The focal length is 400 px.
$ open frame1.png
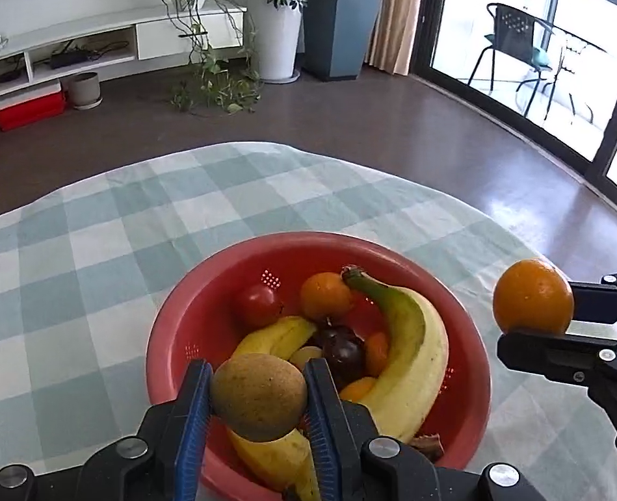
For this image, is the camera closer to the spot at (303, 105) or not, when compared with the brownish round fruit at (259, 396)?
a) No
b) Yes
a

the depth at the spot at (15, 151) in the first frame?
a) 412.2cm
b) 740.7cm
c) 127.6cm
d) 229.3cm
c

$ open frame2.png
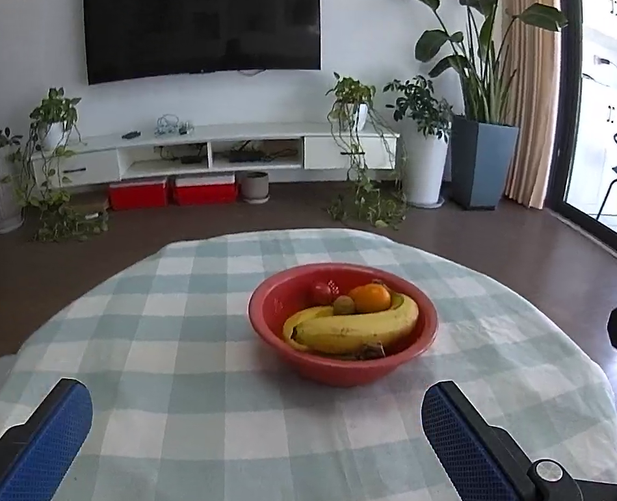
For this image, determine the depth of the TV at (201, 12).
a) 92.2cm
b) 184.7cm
b

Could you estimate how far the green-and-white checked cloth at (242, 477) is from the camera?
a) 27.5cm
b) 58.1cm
a

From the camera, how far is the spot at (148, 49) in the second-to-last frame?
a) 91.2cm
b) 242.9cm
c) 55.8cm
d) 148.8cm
d

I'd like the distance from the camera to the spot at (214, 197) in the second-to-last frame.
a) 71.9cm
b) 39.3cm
b

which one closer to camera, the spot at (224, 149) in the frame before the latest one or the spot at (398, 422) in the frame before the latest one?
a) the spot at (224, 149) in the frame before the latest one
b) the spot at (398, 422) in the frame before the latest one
b

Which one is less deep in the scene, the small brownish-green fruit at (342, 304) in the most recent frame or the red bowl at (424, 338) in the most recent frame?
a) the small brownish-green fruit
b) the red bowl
b

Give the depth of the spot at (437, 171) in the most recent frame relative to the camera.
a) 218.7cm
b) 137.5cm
a

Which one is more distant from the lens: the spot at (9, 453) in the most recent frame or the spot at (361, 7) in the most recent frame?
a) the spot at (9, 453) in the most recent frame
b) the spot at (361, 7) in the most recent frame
b

